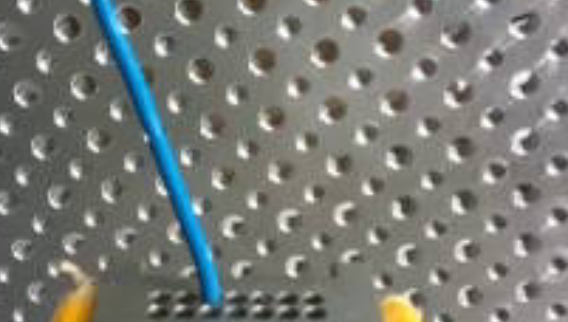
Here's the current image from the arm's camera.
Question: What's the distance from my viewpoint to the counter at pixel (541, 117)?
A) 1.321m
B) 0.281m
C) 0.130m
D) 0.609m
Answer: B) 0.281m

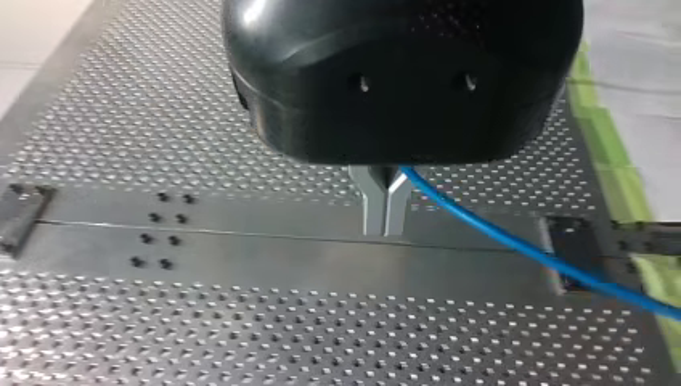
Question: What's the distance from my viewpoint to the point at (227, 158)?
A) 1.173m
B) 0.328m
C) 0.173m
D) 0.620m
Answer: D) 0.620m

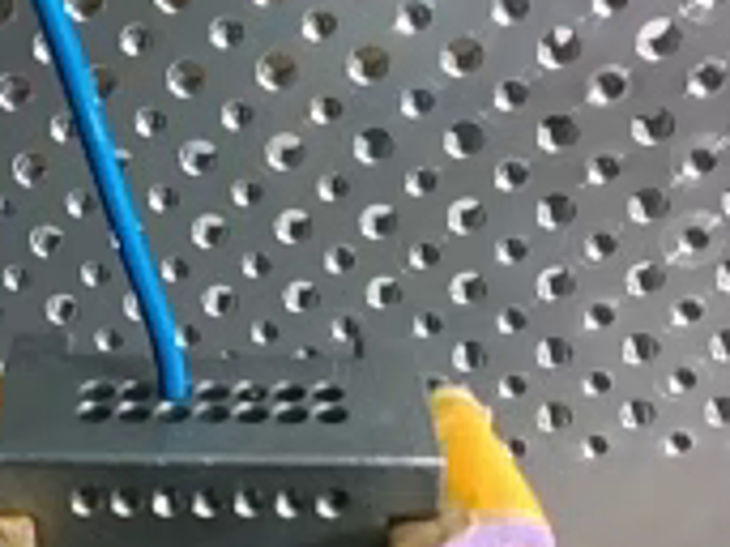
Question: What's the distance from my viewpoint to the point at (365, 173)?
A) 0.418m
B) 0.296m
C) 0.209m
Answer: B) 0.296m

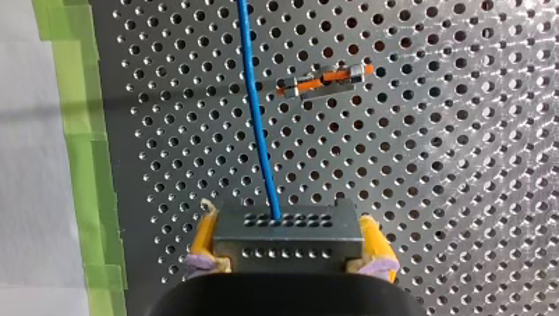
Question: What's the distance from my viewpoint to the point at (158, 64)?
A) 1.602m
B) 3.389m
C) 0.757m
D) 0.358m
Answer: D) 0.358m

